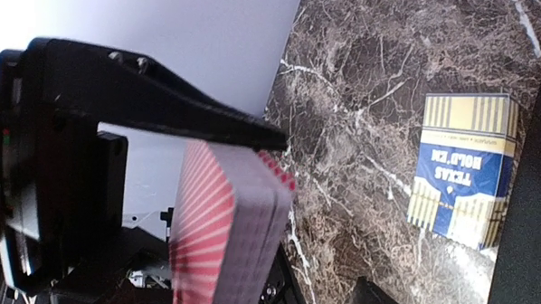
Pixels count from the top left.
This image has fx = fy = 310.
Q: Judging by the photo, are the gripper fingertips left of the blue-and-yellow card box at (460, 196) or right of it?
A: left
Q: I need the red-backed card deck at the blue-and-yellow card box at (460, 196). Do I move it left or right in the picture?
A: right
Q: Thinking about the blue-and-yellow card box at (460, 196), would the red-backed card deck need to go farther away from the camera or closer to the camera to end up in the same spot?
A: farther
